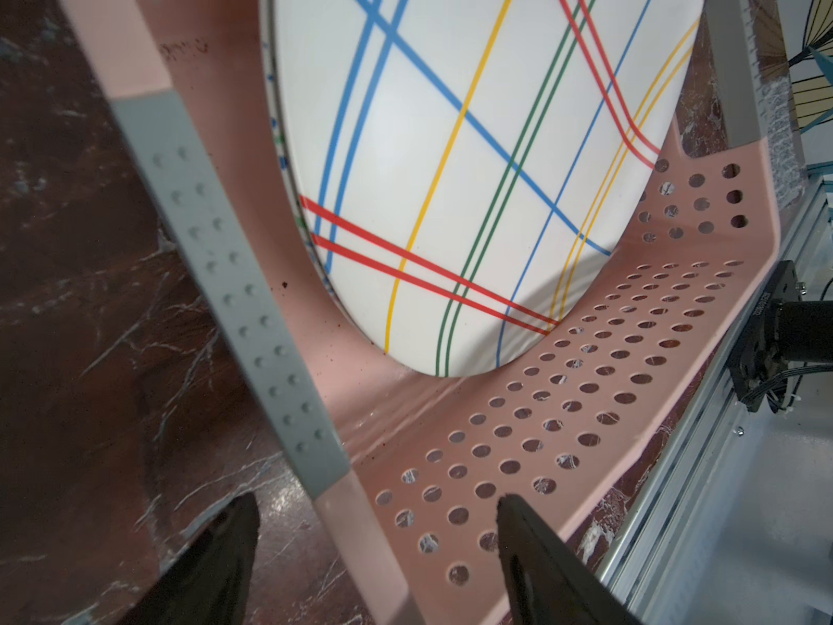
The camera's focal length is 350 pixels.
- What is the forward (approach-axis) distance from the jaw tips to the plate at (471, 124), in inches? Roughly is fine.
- 3 inches.
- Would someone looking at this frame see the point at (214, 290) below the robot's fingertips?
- No.
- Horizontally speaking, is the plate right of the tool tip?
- Yes.
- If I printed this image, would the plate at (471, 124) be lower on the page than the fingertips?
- No.
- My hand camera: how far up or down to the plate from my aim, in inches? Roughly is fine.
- Up by 3 inches.
